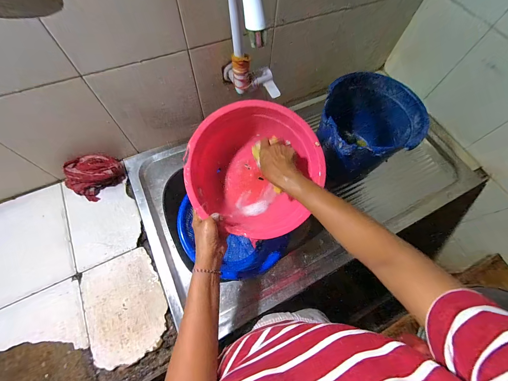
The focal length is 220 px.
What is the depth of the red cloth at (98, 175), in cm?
55.1
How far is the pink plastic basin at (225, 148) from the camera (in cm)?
48.0
